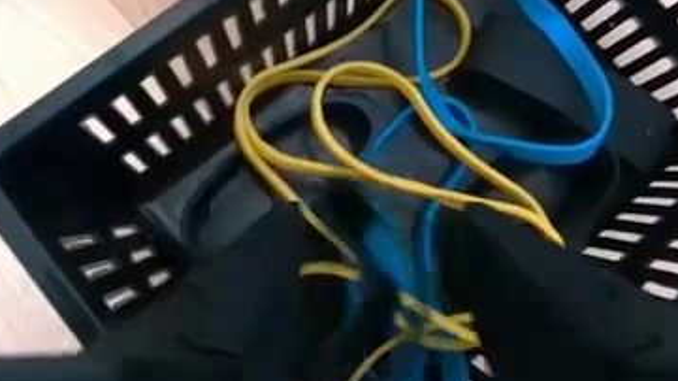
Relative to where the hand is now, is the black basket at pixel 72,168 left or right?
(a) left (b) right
(a) left
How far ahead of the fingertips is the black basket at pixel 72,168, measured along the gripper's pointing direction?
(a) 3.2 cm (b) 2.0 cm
(b) 2.0 cm
